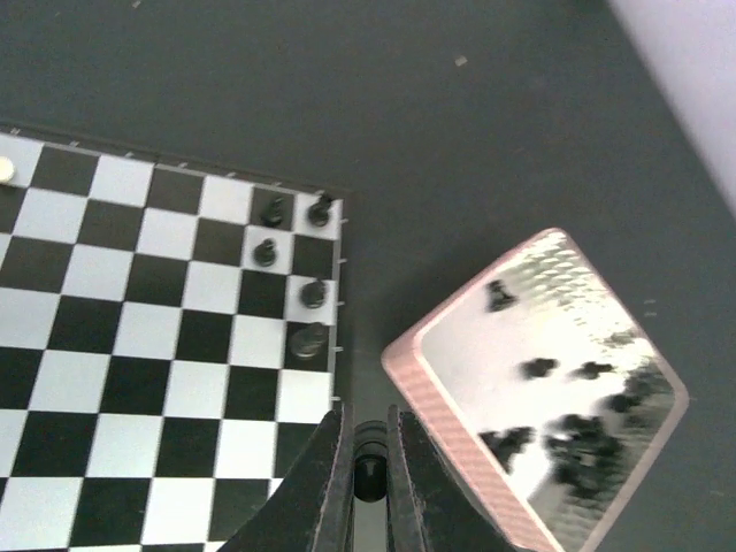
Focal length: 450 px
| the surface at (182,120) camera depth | 13.0 in |
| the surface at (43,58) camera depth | 12.2 in |
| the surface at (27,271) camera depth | 9.8 in |
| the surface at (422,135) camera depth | 16.0 in |
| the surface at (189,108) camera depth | 13.2 in |
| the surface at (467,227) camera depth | 15.3 in |
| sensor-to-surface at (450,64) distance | 17.8 in |
